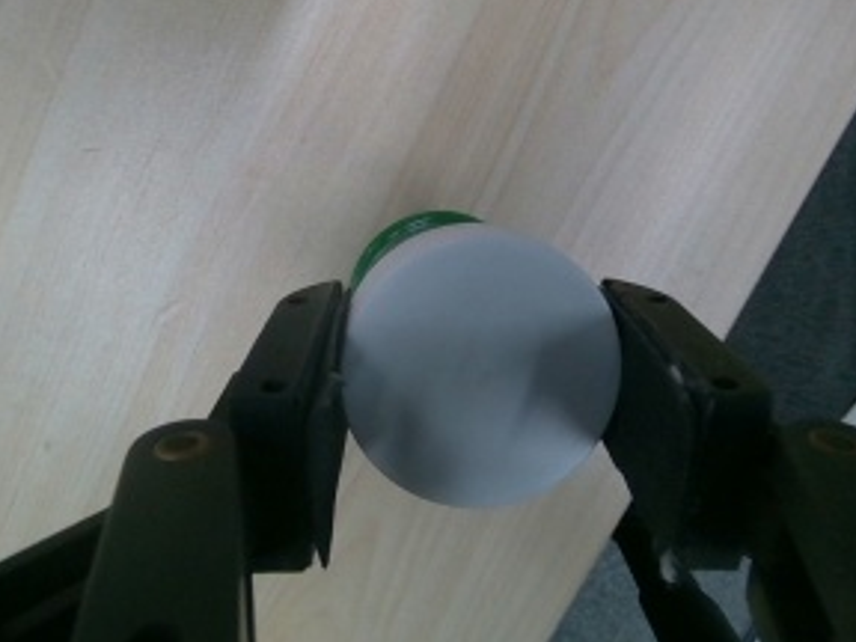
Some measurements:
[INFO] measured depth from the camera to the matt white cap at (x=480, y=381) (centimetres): 9.1
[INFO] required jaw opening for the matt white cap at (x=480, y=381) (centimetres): 4.0
